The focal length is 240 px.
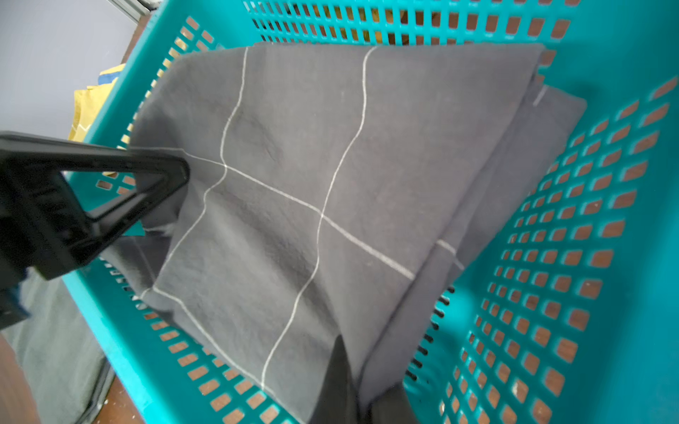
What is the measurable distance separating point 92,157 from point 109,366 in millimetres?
258

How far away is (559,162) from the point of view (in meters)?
0.123

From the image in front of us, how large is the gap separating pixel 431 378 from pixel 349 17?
0.234m

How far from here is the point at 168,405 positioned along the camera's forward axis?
114mm

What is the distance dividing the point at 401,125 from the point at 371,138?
0.014 m

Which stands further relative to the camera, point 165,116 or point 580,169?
point 165,116

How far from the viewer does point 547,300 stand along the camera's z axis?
0.311ft

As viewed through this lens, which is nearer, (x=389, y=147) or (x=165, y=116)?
(x=389, y=147)

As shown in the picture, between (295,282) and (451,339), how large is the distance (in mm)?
109

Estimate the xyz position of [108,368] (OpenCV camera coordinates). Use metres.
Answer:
(-0.264, 0.164, 0.267)

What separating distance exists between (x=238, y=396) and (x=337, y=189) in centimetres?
11.9

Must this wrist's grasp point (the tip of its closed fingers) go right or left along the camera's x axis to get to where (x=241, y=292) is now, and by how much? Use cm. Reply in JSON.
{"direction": "left", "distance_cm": 6.0}

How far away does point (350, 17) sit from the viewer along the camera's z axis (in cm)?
16.5

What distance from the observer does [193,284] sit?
149mm

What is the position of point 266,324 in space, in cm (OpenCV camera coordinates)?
(-4.2, 5.8, 13.1)

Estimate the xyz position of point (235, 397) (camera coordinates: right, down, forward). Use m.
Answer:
(-0.059, 0.094, 0.129)

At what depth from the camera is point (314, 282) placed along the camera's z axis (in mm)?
124

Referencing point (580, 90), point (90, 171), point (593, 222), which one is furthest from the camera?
point (90, 171)

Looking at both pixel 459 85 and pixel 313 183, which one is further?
pixel 313 183

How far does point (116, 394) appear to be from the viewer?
0.874 feet

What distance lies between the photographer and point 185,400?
11.9cm

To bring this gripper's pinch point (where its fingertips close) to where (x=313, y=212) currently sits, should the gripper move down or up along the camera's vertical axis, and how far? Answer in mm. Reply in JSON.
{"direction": "up", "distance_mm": 51}

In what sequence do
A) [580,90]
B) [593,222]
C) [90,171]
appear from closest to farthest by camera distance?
[593,222]
[580,90]
[90,171]

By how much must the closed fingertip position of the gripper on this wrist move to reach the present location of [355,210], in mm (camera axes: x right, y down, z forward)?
(5, -51, 11)

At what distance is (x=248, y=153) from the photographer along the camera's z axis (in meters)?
0.149

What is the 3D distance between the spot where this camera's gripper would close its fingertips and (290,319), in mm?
43

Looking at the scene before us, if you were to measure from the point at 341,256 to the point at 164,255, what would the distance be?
0.433 ft
